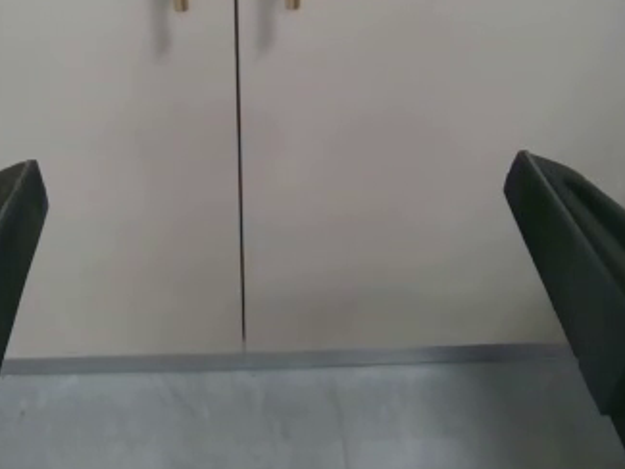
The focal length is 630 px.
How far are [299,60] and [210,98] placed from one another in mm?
77

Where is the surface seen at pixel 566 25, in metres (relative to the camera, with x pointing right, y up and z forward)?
(0.194, 0.161, 0.496)

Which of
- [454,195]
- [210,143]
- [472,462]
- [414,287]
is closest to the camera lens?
[210,143]

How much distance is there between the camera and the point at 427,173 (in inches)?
22.79

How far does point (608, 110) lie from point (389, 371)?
0.446 metres

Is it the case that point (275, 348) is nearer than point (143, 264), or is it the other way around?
point (143, 264)

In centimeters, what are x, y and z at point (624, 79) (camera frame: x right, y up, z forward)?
(25.4, 12.8, 53.8)

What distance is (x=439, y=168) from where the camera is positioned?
577 mm

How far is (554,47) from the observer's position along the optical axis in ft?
1.661

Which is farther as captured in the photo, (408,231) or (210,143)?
(408,231)

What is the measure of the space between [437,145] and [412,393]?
0.402 meters

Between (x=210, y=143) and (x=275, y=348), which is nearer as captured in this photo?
(x=210, y=143)

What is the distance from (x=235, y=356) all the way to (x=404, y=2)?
52.2cm

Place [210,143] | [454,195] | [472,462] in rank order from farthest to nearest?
[472,462], [454,195], [210,143]

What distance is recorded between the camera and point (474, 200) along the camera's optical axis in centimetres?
61.0

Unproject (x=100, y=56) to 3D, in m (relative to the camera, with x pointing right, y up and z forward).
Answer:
(-0.162, 0.136, 0.452)

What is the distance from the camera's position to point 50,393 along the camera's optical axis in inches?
30.66

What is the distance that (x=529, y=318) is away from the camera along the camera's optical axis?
0.747m

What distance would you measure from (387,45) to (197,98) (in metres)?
0.155

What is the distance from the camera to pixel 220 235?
59.7 centimetres

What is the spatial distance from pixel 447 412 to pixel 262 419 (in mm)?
236

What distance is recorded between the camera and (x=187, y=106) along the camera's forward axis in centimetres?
49.3

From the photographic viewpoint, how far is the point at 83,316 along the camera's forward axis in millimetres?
654
